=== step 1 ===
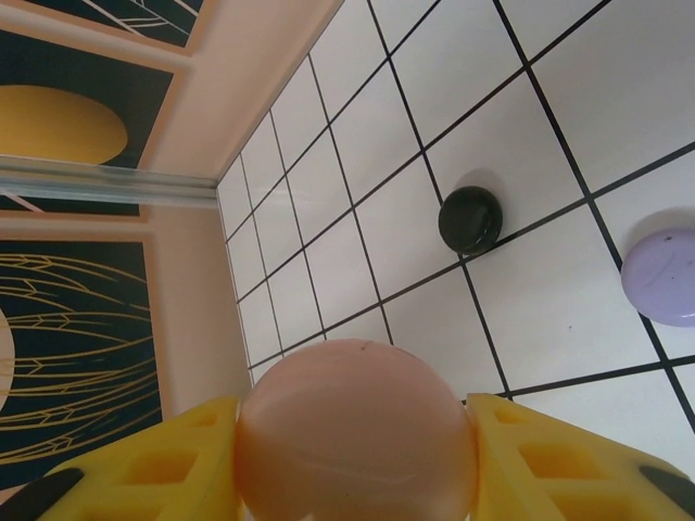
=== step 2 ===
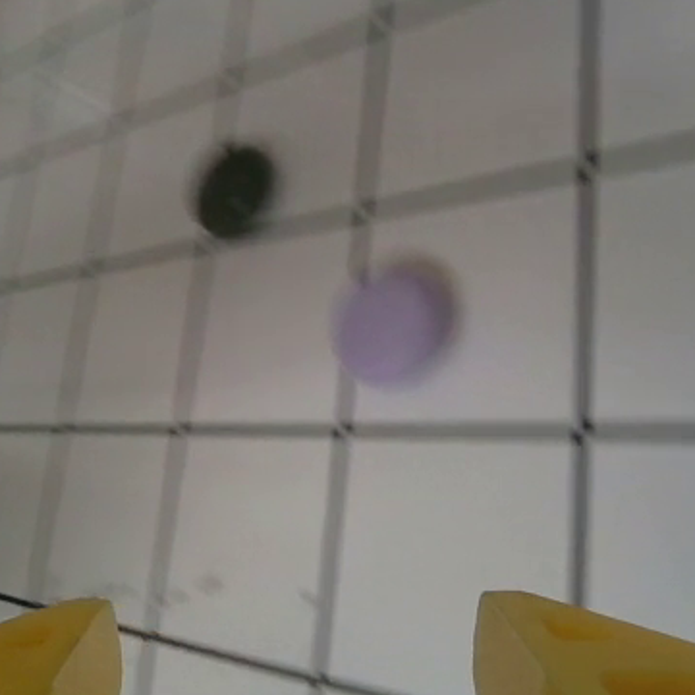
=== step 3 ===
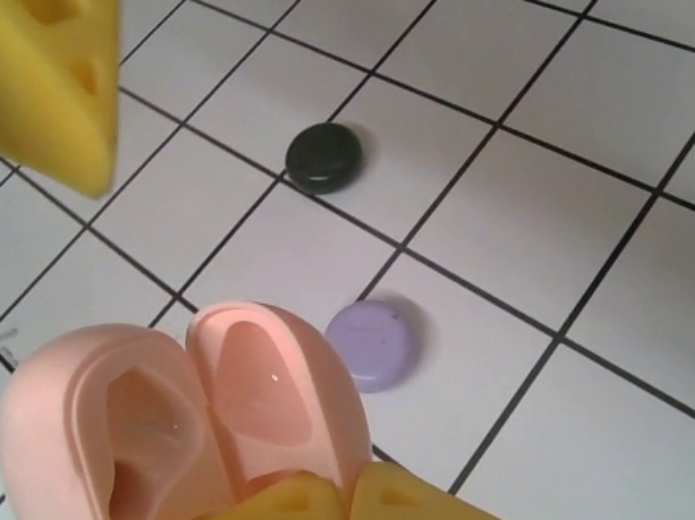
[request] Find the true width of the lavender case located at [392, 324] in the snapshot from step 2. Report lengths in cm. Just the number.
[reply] 4.8
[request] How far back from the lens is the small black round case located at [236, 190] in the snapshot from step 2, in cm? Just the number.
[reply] 37.8
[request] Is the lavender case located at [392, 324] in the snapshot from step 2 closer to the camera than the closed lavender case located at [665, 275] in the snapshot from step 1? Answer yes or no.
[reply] no
